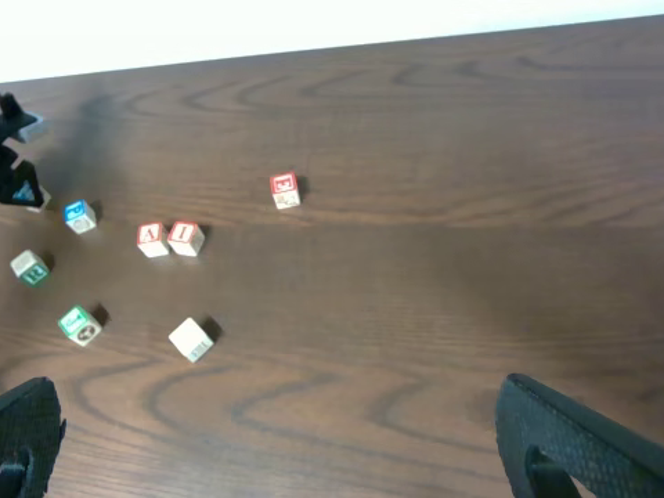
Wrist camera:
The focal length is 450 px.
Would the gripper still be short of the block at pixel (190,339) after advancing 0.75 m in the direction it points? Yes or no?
no

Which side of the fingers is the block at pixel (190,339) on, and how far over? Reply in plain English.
0.087 m to the left, more or less.

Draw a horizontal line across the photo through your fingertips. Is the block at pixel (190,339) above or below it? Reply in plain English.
The block at pixel (190,339) appears above the fingertips in the photo.

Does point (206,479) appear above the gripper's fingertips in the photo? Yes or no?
No.

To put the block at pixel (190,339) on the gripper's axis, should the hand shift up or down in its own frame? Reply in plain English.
It's down in the gripper's frame.

